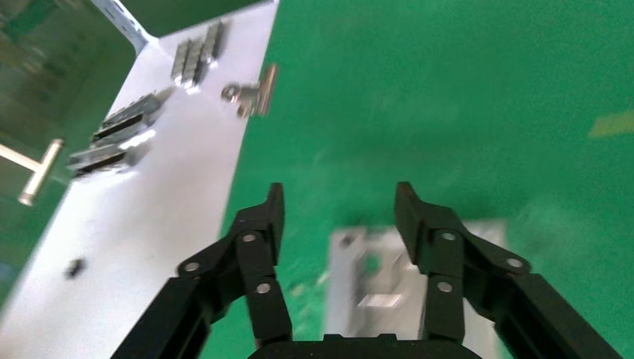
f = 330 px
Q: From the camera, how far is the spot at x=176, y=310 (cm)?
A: 8.8
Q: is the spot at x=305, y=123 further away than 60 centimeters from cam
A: No.
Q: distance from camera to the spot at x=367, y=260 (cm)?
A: 22.2
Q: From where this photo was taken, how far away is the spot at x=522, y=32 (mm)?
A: 277
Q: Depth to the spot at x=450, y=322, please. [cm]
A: 8.2
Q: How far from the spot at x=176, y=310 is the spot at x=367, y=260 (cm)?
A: 15.3
